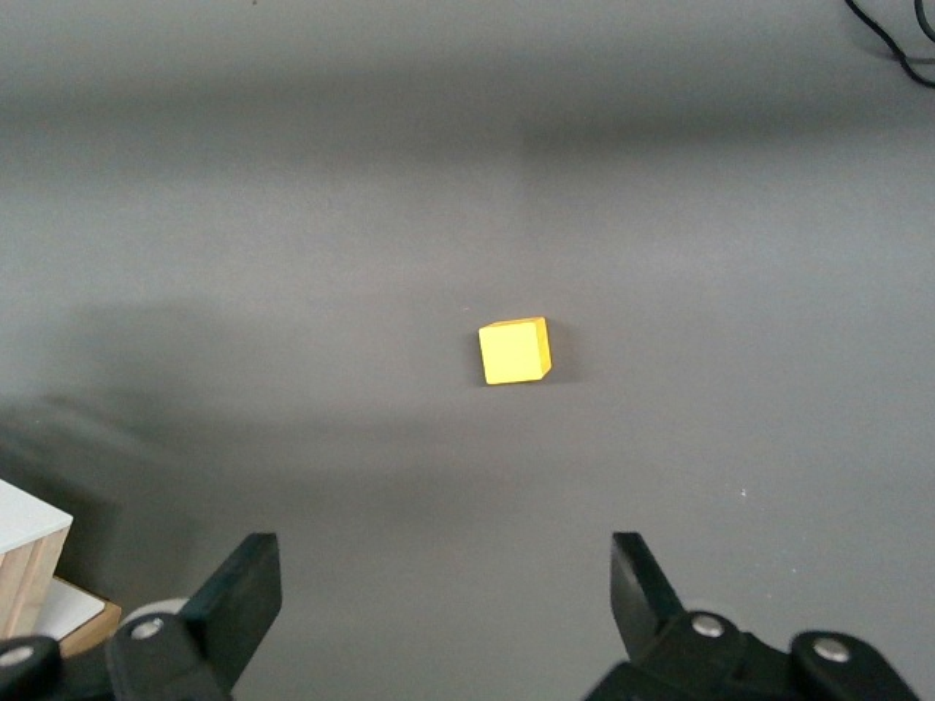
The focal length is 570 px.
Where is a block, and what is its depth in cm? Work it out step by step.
Position in the image: (514, 346)
Edges: (483, 355), (548, 347)
Size in pixels = sqrt((548 - 483)^2 + (355 - 347)^2) = 65 px
Real size ≈ 5.8 cm
Distance = focal length * real size / size in pixels = 570 * 5.8 / 65 = 50.9 cm
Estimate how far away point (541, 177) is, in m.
0.506
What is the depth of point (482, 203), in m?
0.519
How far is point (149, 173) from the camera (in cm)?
57.4
